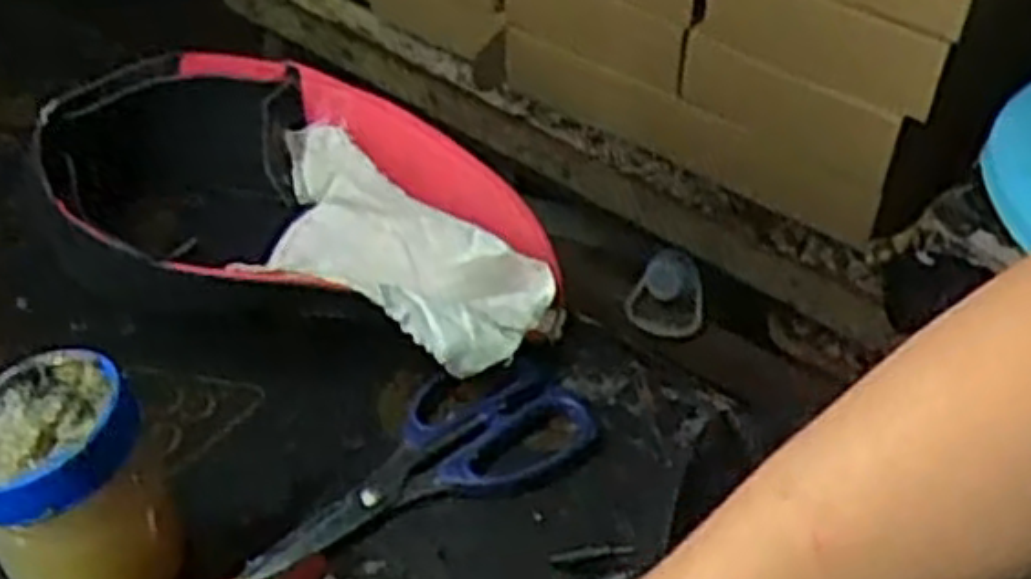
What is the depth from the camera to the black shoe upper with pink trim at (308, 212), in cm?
64.5
